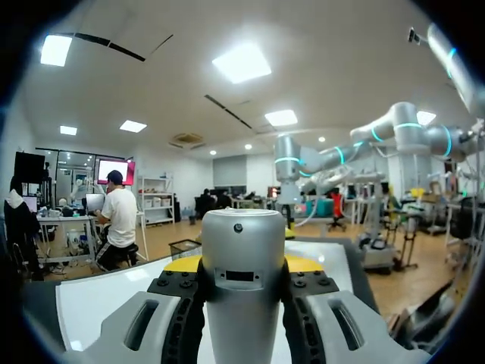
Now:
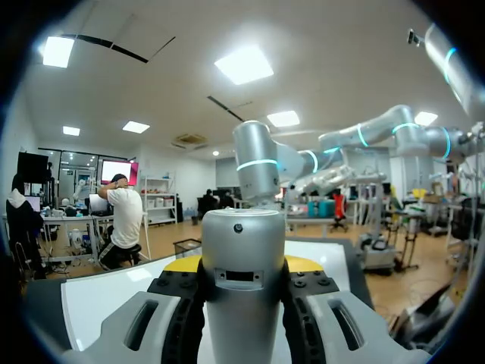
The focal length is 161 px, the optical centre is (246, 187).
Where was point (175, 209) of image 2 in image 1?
[172, 209]
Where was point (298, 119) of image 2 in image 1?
[296, 118]
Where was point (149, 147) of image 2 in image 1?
[146, 146]
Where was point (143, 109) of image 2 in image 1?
[140, 108]
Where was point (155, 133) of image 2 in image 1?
[152, 132]
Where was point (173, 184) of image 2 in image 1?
[170, 184]
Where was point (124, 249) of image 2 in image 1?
[121, 249]
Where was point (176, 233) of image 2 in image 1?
[173, 233]
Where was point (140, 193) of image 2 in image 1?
[137, 193]
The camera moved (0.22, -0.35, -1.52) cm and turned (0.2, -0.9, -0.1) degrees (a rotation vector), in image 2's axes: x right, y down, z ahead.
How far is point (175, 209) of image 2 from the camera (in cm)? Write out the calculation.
Match in image 1: (172, 209)
Lens distortion: too large to triangulate
Depth by eye: about 491.9 cm
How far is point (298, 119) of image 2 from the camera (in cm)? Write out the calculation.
Match in image 1: (296, 118)
Lens distortion: too large to triangulate
Depth by eye: about 325.0 cm
